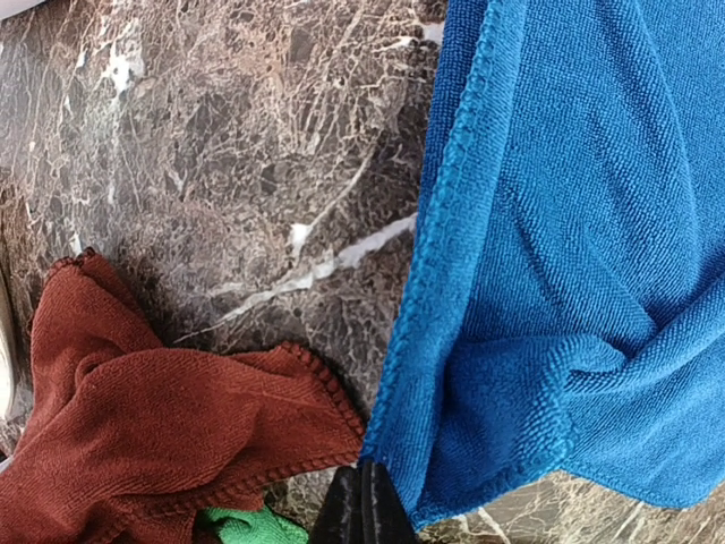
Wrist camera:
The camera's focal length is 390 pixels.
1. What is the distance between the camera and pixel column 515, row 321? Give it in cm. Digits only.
11.1
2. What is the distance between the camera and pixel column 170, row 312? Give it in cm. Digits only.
15.1
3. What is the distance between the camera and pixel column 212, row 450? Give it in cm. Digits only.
13.0
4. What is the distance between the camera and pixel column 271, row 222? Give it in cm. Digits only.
13.0
